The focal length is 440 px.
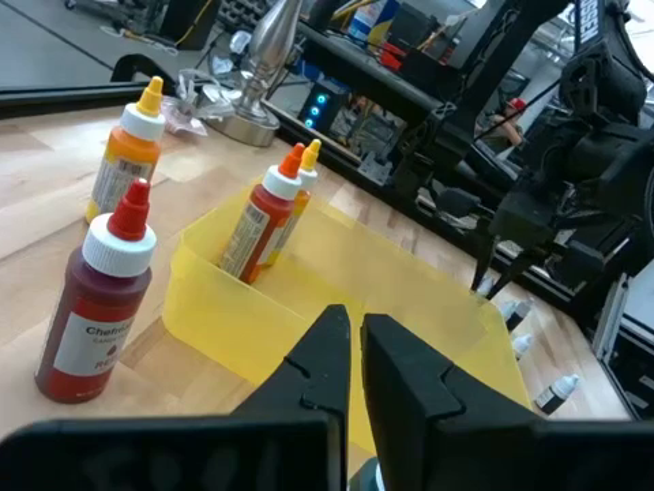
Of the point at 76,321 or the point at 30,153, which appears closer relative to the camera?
the point at 76,321

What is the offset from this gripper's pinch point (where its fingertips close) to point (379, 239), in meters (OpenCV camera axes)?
(0.042, -0.026, 0.322)

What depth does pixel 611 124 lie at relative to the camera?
40.9cm

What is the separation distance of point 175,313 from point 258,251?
3.68 inches

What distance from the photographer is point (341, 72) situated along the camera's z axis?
106.5cm

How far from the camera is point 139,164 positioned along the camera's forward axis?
0.316 m

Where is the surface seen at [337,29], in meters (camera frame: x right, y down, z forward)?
(0.029, -0.644, 1.318)

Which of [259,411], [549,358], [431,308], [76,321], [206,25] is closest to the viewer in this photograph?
[259,411]

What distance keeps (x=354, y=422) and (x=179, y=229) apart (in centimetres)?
23.9

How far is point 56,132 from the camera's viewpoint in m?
0.420

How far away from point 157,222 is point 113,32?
13.711ft

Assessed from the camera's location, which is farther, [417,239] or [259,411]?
[417,239]

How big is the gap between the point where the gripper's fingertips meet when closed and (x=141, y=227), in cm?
12.4

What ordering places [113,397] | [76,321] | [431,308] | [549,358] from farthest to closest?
[549,358]
[431,308]
[113,397]
[76,321]

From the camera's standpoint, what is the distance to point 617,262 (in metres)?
0.765

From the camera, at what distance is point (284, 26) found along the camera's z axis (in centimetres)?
62.3

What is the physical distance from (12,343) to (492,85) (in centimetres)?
64.3

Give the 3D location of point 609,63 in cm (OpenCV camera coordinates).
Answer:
(25.8, -16.6, 40.5)

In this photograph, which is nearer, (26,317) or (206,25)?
(26,317)

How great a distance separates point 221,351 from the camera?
0.949 ft

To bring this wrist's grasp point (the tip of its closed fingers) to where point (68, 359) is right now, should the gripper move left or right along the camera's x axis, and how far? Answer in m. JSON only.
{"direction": "left", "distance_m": 0.130}

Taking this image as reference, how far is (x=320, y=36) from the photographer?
1091 millimetres

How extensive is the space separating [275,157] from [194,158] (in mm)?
174

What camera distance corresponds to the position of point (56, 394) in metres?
0.216

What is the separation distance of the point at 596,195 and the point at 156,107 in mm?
390

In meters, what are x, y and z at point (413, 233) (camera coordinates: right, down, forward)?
(0.144, -0.019, 0.742)

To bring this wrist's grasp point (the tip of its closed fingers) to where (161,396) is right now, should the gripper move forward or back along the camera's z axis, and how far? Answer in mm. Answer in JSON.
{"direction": "forward", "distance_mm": 144}
